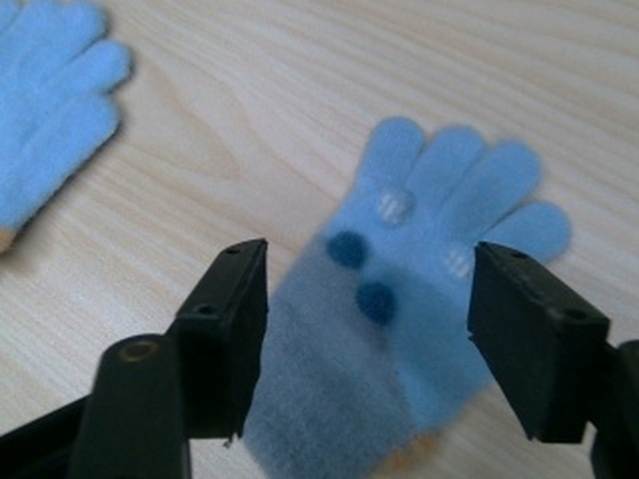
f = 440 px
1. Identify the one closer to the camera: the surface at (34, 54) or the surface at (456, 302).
surface at (456, 302)
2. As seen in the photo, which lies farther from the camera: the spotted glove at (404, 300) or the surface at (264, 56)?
surface at (264, 56)
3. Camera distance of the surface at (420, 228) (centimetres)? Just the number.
14.3
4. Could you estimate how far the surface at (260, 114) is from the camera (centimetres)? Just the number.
17.0
